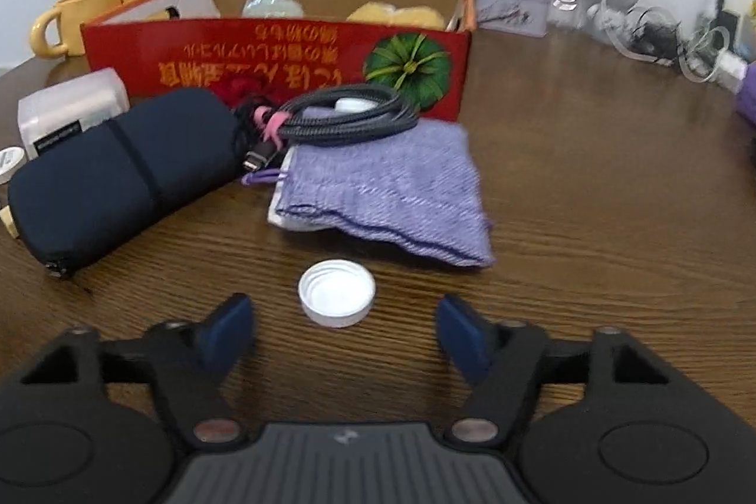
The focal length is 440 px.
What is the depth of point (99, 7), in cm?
46.4
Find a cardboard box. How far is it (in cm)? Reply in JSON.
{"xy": [200, 48], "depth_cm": 30.8}
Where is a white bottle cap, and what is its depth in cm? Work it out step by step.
Pixel: (335, 290)
Edge pixels: (298, 293), (374, 293)
Apparent span = 374 - 298 = 76 px
Real span ≈ 3.1 cm
Distance = focal length · real span / apparent span = 440 · 3.1 / 76 = 17.9 cm
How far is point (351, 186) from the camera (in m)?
0.19
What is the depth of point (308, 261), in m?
0.20
